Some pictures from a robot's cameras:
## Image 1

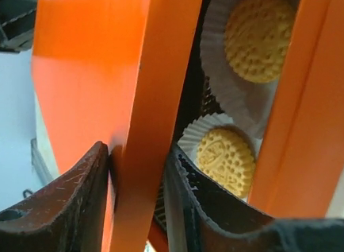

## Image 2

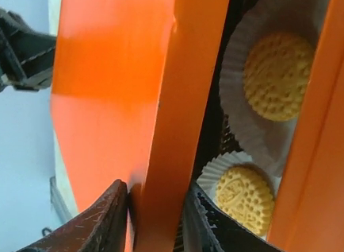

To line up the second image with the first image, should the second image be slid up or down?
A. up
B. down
A.

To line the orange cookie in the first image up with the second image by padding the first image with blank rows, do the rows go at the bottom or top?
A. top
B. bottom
A.

